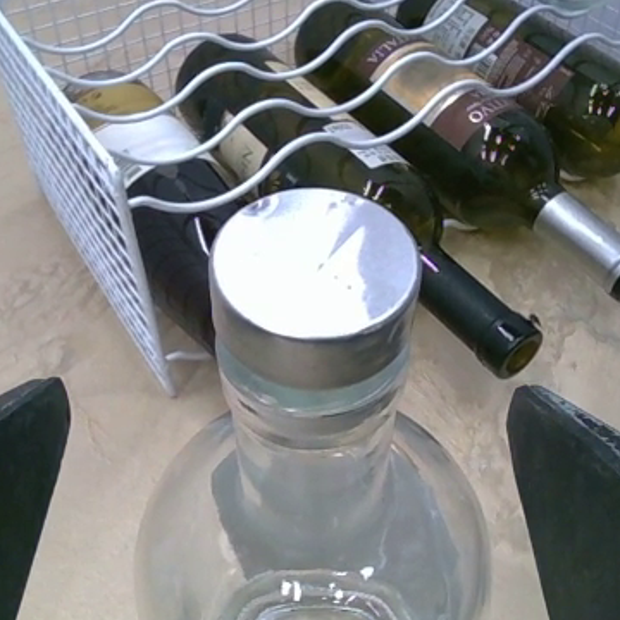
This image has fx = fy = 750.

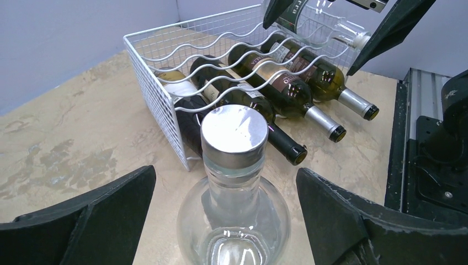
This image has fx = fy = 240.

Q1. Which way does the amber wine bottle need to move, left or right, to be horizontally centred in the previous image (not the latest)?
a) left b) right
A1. a

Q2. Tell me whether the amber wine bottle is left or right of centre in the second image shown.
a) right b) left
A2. a

